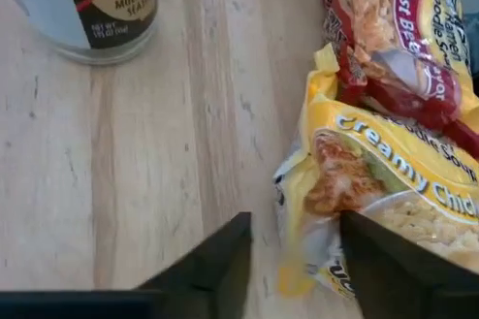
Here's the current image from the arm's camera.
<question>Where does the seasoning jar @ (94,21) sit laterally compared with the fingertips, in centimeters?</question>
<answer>I'd say 7.6 cm left.</answer>
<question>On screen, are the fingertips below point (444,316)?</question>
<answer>No.</answer>
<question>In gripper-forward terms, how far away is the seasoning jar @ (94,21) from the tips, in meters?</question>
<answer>The seasoning jar @ (94,21) is 0.036 m ahead.</answer>
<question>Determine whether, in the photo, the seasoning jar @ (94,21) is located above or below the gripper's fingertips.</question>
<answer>In the photo, the seasoning jar @ (94,21) is above the gripper's fingertips.</answer>
